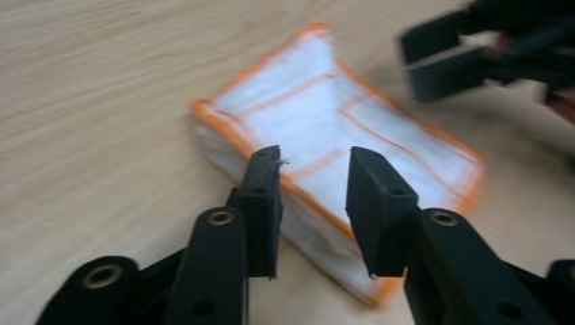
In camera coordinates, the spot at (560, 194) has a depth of 21 centimetres.
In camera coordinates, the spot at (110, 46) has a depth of 22 centimetres.
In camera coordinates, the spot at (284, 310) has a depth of 14 centimetres.
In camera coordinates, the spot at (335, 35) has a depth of 27 centimetres.
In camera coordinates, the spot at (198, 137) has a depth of 18 centimetres.
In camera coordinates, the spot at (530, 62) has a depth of 14 centimetres.
